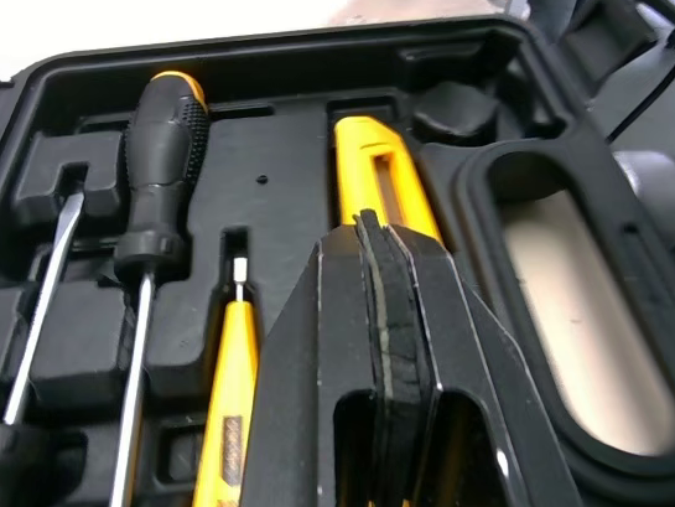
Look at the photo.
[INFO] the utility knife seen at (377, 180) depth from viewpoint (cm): 14
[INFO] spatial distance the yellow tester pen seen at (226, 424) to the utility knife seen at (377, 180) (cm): 8
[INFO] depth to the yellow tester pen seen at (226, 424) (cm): 11
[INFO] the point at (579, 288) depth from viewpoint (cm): 15
